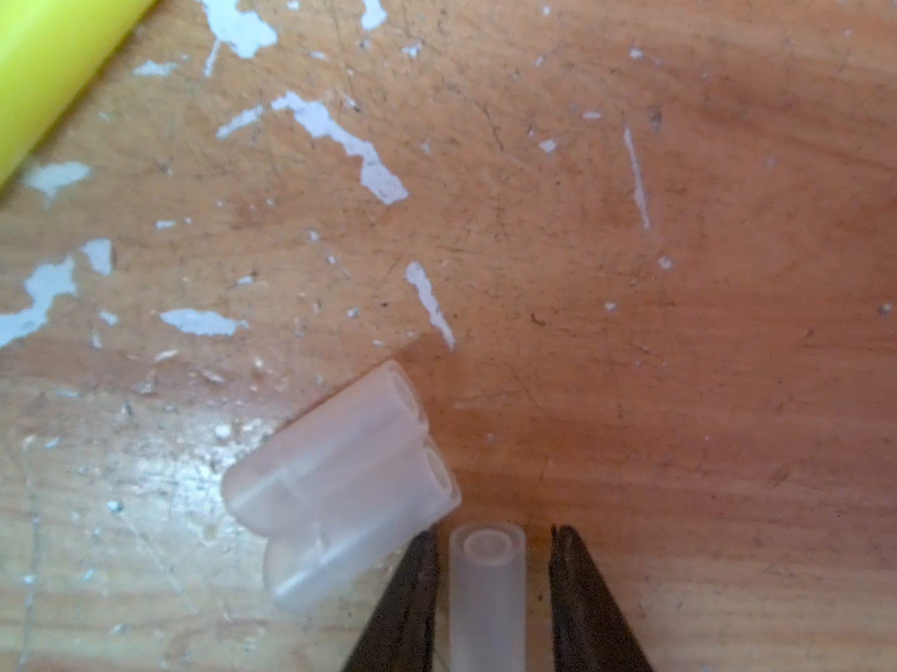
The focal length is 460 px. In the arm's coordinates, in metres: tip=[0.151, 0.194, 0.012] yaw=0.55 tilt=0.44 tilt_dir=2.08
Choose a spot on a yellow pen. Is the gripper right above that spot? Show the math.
Yellow pen: pixel (20, 57)
Where the gripper would land: (491, 552)
Error right in the image ≈ -0.083 m
Error up in the image ≈ 0.088 m
Image right, in the arm's axes = (cos(yaw), sin(yaw)) = (cos(0.55), sin(0.55)) = (0.853, 0.523)
Image up, in the arm's axes = (-sin(yaw), cos(yaw)) = (-0.523, 0.853)
Move = error right * image right + error up * image up = -0.083 * (0.853, 0.523) + 0.088 * (-0.523, 0.853) = (-0.117, 0.032) m
Goal = tip + move = (0.151, 0.194) + (-0.117, 0.032) = (0.034, 0.226) m
Distance to move = sqrt((-0.117)^2 + 0.032^2) = 0.121 m
Lined up (within 0.02 m)? 0.121 >= 0.02, so no
